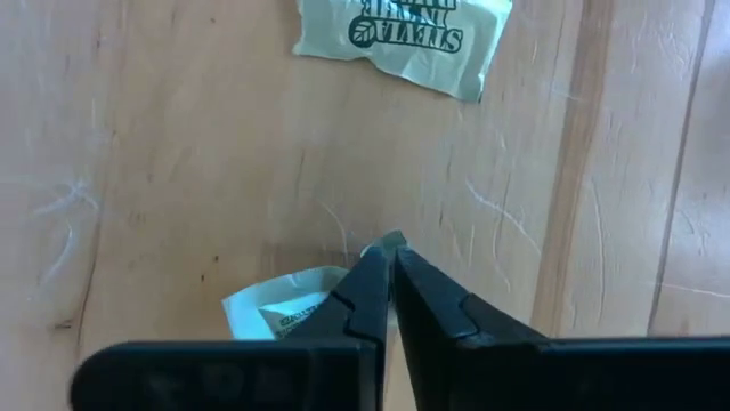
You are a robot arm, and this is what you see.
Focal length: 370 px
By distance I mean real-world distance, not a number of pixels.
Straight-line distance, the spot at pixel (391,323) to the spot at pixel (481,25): 3.6 inches.
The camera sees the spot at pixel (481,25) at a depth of 4.3 inches.
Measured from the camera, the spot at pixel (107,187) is 4.0 inches away.
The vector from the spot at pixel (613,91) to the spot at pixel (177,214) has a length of 5.5 inches.
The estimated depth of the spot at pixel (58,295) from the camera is 4.0 inches.
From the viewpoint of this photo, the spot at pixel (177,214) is 4.1 inches away.
